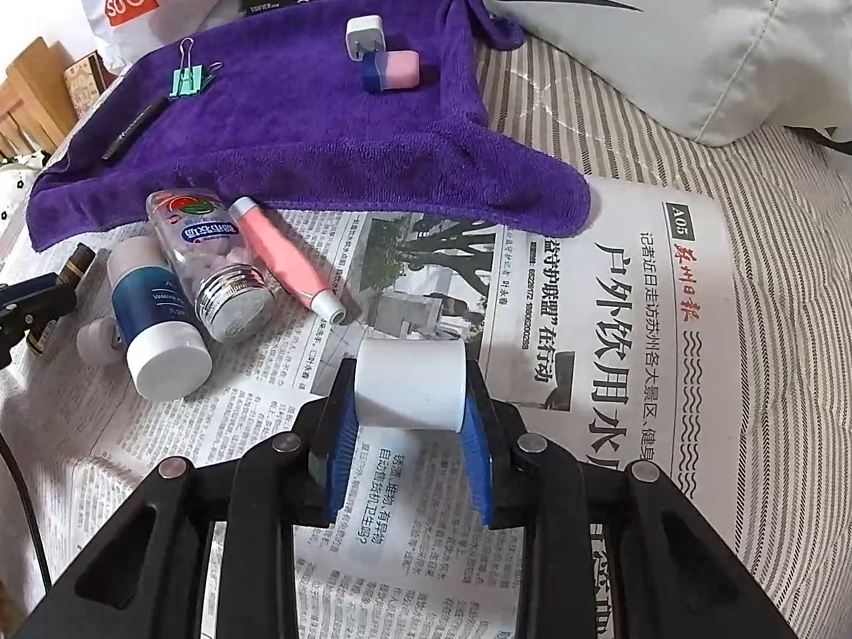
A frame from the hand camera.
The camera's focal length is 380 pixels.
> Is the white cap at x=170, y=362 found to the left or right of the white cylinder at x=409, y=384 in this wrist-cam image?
Left.
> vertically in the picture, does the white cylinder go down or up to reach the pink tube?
Up.
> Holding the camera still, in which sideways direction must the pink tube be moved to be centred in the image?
Right.
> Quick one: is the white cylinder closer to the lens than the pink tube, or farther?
Closer.
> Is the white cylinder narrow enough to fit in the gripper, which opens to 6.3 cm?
Yes.
